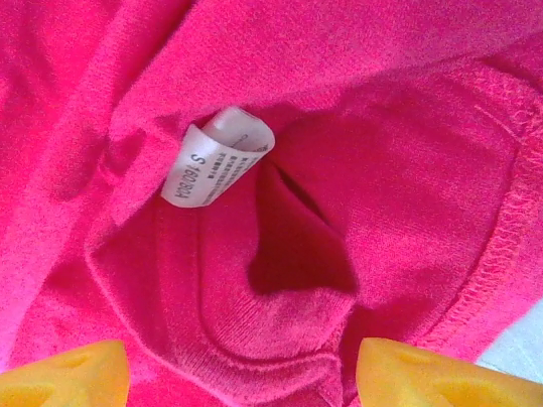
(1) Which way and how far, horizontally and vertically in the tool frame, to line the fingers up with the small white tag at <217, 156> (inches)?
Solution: left 0.2 in; up 1.7 in
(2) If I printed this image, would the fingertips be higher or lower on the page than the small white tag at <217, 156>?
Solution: lower
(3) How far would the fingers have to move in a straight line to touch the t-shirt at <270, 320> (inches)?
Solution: 0.6 in
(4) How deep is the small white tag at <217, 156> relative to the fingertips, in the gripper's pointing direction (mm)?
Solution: 18 mm
